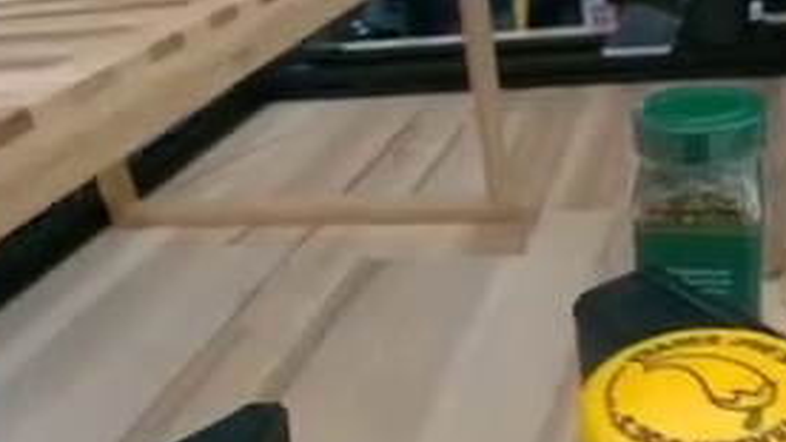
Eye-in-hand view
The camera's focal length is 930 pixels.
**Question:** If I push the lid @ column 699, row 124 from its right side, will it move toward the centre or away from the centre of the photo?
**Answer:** Toward the centre

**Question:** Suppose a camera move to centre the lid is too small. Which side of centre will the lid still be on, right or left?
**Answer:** Right

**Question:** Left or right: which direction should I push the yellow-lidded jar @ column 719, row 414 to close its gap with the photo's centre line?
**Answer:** Left

